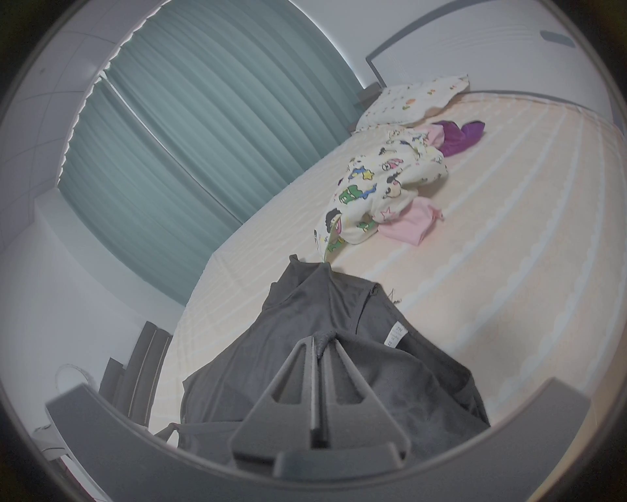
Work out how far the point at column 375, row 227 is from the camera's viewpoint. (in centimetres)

30.7 centimetres.

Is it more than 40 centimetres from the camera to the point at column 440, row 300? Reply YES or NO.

NO.

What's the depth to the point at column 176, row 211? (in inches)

55.8 inches.

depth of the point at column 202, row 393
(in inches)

11.1 inches.

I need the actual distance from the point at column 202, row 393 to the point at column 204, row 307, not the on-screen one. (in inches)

17.3 inches.

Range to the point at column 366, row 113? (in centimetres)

91.2 centimetres.

